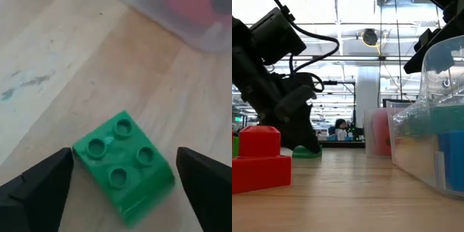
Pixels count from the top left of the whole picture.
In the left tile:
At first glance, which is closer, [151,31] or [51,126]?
[51,126]

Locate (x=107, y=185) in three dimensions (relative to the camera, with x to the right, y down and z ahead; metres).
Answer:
(-0.004, 0.030, 0.088)

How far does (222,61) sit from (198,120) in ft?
0.137

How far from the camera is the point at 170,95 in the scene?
0.382 feet

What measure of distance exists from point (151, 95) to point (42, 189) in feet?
0.240

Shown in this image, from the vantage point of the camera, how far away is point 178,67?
122 millimetres

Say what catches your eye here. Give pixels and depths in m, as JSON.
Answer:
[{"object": "green brick", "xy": [124, 165], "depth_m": 0.091}]

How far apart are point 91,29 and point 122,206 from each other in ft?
0.310

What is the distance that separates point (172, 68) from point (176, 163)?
53mm

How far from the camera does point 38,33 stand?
0.368ft

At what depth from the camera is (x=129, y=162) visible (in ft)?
0.303

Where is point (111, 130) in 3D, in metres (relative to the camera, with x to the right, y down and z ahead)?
(-0.002, 0.006, 0.094)

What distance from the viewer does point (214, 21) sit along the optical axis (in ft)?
0.446

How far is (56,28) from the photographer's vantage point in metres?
0.115

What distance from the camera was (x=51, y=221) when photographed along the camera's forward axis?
0.077 m

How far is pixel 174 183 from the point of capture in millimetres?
100

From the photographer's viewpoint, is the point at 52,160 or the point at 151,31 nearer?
the point at 52,160
